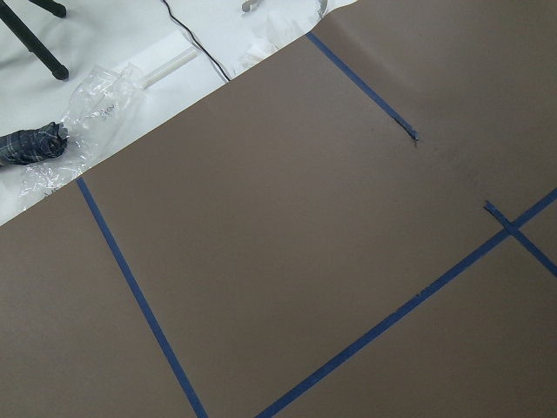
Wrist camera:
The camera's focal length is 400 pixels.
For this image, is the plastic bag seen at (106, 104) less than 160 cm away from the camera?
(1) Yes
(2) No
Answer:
(1) Yes
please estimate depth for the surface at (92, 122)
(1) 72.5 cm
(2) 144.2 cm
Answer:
(1) 72.5 cm
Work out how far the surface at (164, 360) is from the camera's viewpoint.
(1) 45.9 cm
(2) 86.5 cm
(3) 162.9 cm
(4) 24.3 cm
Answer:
(1) 45.9 cm
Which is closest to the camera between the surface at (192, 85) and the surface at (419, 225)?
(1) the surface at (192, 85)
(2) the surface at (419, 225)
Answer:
(2) the surface at (419, 225)
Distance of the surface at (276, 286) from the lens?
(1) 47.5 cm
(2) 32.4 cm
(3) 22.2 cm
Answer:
(1) 47.5 cm
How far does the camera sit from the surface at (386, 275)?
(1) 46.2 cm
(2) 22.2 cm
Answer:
(1) 46.2 cm
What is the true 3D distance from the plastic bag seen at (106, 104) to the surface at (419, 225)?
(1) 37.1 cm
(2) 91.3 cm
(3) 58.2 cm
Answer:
(3) 58.2 cm
